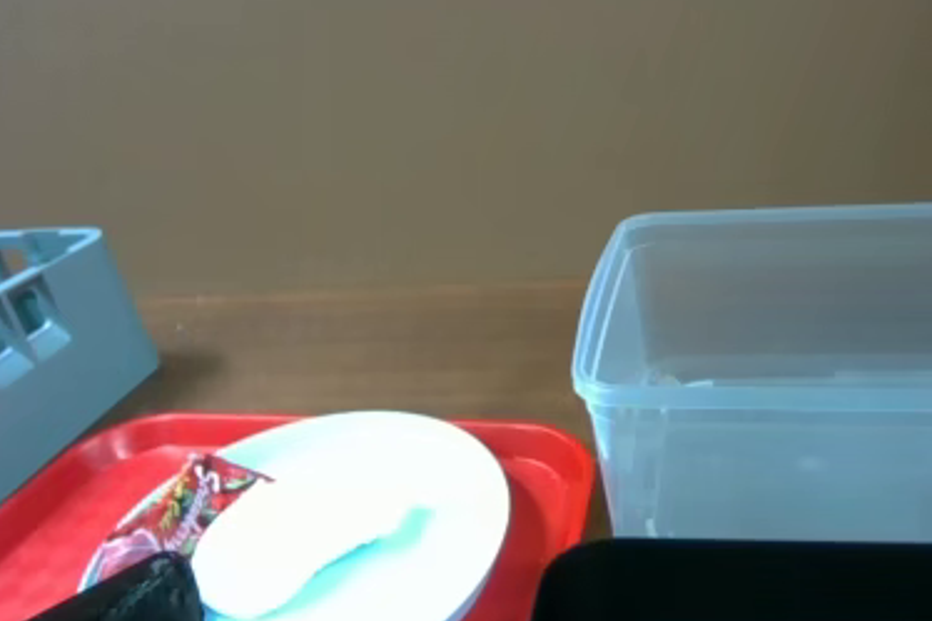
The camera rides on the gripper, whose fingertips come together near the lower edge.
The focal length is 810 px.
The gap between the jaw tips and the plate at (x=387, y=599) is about 27.6 centimetres.
